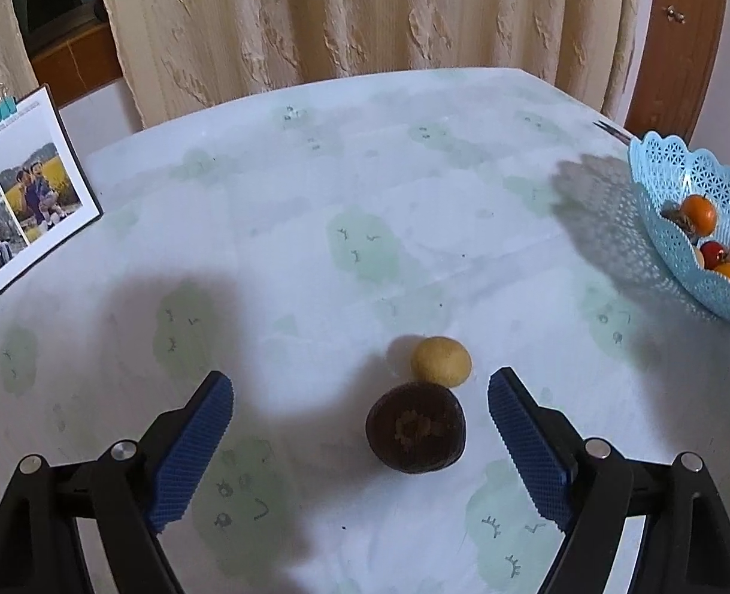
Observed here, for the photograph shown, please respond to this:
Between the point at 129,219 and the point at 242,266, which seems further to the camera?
the point at 129,219

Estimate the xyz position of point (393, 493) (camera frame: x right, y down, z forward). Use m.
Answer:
(0.012, 0.084, 0.141)

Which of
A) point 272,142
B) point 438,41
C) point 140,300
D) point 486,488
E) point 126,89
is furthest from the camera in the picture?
point 438,41

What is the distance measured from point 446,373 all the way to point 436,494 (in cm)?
5.4

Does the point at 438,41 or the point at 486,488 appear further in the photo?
the point at 438,41

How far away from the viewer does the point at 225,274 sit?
0.731 feet

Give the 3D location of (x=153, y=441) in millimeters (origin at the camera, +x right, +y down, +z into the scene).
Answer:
(-50, 35, 72)

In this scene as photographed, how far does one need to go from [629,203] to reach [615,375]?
180 mm

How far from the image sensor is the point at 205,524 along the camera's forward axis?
0.130 metres

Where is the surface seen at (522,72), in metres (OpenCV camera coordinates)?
(0.249, -0.345, 0.457)

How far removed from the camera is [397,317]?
0.198 metres

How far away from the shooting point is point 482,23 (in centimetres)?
59.6

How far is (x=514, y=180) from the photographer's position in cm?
27.4

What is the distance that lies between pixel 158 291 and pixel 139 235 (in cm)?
7.3

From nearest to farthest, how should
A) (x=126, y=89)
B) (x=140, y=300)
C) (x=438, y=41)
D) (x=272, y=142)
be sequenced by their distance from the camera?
(x=140, y=300) → (x=272, y=142) → (x=126, y=89) → (x=438, y=41)

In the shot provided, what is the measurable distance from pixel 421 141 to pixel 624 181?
20.6 centimetres

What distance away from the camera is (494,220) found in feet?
0.800

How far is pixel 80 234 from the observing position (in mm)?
262

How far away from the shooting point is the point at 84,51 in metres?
0.385

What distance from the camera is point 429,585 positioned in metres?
0.114

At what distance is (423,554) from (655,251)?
26.2 cm

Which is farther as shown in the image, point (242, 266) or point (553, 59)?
point (553, 59)

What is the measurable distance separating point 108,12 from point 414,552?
0.635 m
